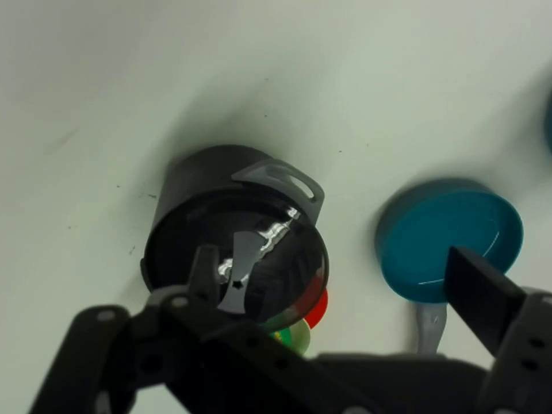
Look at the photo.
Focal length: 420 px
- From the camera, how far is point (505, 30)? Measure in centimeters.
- 30.5cm
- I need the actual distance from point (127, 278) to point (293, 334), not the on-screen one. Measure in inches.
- 6.2in
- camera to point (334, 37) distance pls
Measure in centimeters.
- 29.4cm
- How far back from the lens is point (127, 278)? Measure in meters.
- 0.376m
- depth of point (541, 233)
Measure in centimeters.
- 39.1cm
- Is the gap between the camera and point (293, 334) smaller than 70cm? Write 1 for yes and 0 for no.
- 1
